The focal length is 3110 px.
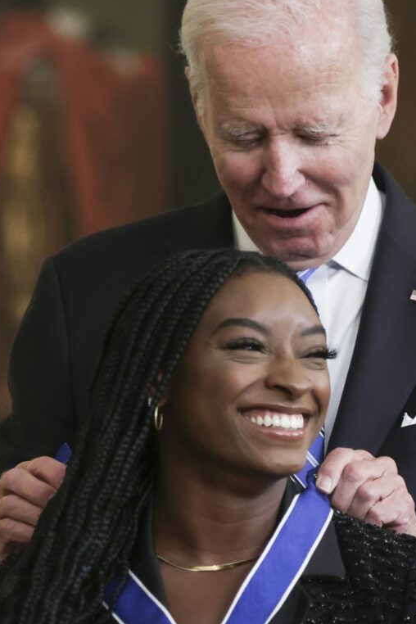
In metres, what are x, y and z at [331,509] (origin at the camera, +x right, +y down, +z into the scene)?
(0.18, 0.30, 4.65)

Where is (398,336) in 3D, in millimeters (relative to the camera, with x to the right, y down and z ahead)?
(343, 45, 5603)

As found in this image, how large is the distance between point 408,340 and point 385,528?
0.94 m

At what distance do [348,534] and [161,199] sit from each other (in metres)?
8.45

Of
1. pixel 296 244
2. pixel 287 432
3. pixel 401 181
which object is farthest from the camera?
pixel 401 181

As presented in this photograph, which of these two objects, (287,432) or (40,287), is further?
(40,287)

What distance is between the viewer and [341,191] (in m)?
5.48

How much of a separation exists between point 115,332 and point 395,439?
89 centimetres

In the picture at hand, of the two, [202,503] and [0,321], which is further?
[0,321]

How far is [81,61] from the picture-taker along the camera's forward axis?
43.6 feet

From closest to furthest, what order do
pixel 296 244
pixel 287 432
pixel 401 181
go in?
pixel 287 432 → pixel 296 244 → pixel 401 181

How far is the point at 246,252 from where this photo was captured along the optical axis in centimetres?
473

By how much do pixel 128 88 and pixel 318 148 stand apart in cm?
783

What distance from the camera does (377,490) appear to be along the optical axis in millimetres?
4674

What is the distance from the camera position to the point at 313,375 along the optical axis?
4451 millimetres

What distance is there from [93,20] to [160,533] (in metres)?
8.72

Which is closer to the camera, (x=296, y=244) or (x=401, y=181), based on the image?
(x=296, y=244)

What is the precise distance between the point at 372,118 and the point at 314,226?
27 cm

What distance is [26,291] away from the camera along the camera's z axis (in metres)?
13.1

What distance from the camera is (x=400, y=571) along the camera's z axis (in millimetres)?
4477

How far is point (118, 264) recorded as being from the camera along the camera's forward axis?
601 centimetres

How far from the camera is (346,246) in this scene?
5.88 metres

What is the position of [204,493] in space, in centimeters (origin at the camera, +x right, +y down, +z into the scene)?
(-1, 26, 452)
